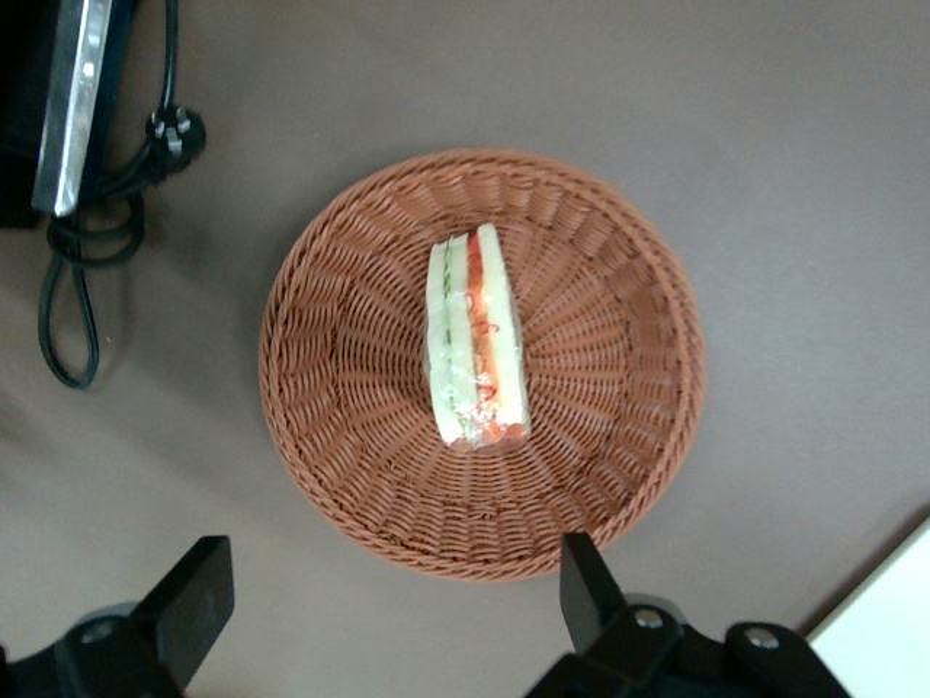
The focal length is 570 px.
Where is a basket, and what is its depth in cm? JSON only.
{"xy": [611, 438], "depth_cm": 41.7}
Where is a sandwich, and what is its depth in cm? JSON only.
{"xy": [475, 339], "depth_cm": 32.4}
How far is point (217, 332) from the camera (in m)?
0.428
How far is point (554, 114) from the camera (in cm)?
38.5
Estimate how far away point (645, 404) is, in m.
0.396
